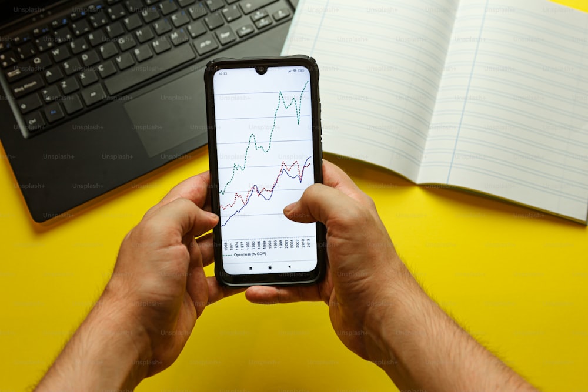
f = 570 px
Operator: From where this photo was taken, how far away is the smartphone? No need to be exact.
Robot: around 41 centimeters
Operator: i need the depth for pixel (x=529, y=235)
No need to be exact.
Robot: around 45 centimeters
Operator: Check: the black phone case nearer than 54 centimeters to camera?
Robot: yes
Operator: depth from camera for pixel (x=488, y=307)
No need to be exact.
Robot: around 44 centimeters
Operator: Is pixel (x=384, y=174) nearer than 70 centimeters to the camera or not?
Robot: yes
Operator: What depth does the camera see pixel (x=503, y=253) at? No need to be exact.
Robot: around 45 centimeters
